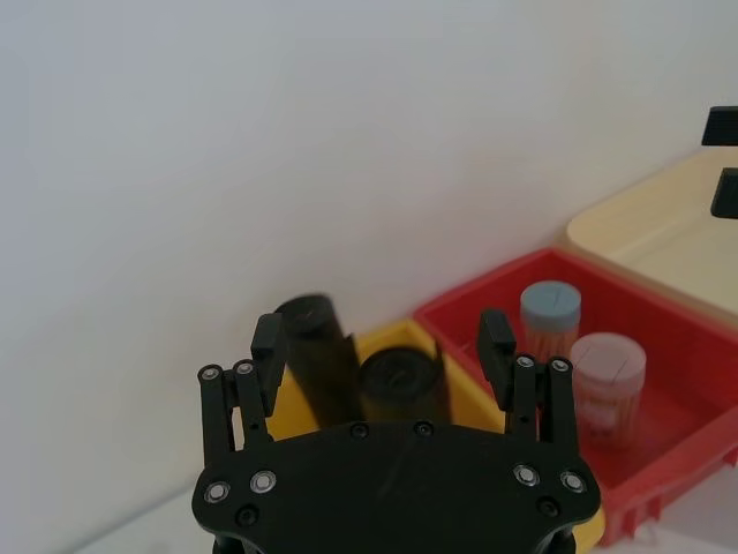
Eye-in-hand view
(1) Checking: how far is point (x=518, y=461) from my camera right now?
1: 10.6 cm
2: 5.3 cm
3: 21.3 cm
Solution: 1
(2) Along the viewing direction, how far away is point (x=121, y=293)?
1: 21.0 cm
2: 47.1 cm
3: 31.5 cm
Solution: 3
(3) nearer the camera? point (x=366, y=269) or point (x=69, y=246)
1: point (x=69, y=246)
2: point (x=366, y=269)
Solution: 1
(4) How far away from the viewer does point (x=680, y=447) sit?
1: 27.6 cm
2: 131.2 cm
3: 60.1 cm
4: 12.6 cm
Solution: 1
(5) Give the depth of point (x=586, y=301) relative to the camera.
1: 19.3 cm
2: 45.0 cm
3: 29.5 cm
Solution: 2
(6) How far from point (x=366, y=269) is point (x=69, y=246)?
1: 22.8 cm
2: 11.2 cm
3: 46.4 cm
4: 5.5 cm
Solution: 1
(7) I want to know how far point (x=138, y=208) is from the camera.
1: 17.8 cm
2: 30.4 cm
3: 51.7 cm
Solution: 2
